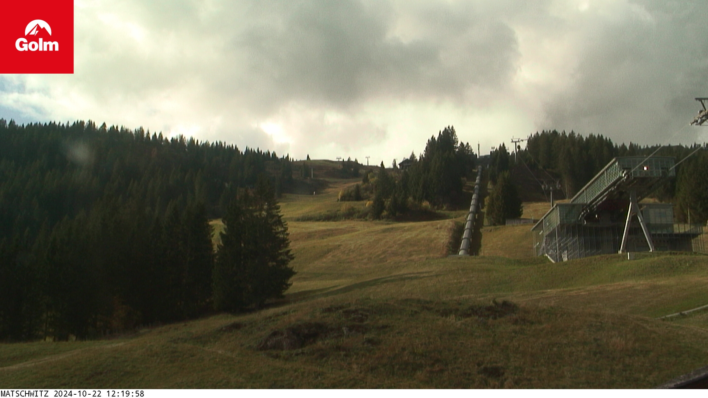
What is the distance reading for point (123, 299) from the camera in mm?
47844

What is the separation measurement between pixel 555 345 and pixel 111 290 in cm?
3808

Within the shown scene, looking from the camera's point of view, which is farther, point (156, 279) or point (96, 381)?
point (156, 279)

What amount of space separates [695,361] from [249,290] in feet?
108

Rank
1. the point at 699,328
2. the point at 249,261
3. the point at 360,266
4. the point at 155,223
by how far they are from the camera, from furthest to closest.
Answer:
the point at 360,266 → the point at 155,223 → the point at 249,261 → the point at 699,328

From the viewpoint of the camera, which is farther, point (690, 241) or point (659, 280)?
point (690, 241)

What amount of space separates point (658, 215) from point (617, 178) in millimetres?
10508

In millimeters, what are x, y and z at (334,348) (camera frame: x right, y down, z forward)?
(-724, 5588, 21594)

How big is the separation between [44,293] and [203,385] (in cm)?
3262

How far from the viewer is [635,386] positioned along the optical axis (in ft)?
57.2

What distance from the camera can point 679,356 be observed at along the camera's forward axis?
19.8 metres

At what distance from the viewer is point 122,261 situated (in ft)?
159

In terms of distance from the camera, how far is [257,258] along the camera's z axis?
157ft

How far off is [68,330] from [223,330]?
77.5 ft

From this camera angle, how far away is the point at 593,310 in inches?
1144

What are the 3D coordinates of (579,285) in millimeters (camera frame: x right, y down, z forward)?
(16876, 6482, 43312)

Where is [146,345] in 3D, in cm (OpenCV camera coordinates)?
(-839, 594, 2338)

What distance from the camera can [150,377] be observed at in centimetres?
1925

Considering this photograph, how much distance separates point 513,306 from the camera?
26766 millimetres

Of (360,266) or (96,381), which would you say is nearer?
(96,381)

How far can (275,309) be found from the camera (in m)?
32.5

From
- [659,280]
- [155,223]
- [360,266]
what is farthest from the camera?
[360,266]

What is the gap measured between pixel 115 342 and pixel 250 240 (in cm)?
1854
